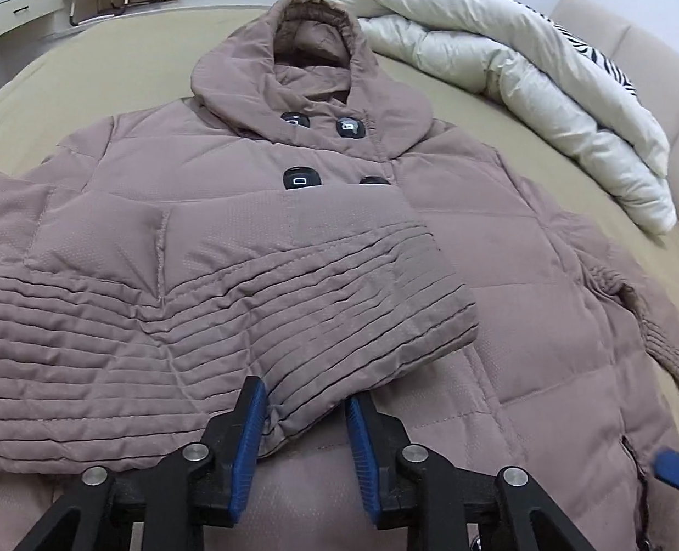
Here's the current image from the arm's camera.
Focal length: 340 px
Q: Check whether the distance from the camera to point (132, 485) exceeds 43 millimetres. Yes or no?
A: Yes.
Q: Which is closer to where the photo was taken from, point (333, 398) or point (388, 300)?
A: The nearer one is point (333, 398).
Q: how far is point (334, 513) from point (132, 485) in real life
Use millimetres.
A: I'd say 76 millimetres.
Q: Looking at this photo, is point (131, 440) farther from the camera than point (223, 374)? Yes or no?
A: No.
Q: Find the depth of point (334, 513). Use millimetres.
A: I'd estimate 101 millimetres.
